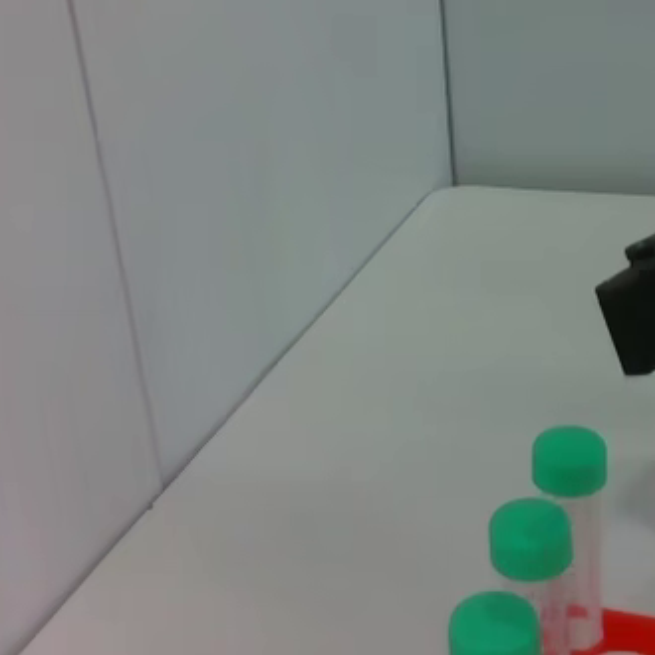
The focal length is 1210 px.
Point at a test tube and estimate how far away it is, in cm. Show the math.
Pixel: (495, 640)
Edges: (449, 653), (540, 653)
Apparent size = 540 − 449 = 91 px
Physical size ≈ 2.0 cm
Distance = focal length × physical size / apparent size = 1210 × 2.0 / 91 = 26.6 cm
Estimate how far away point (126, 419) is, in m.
0.485
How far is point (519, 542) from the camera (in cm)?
29.5
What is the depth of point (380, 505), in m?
0.503
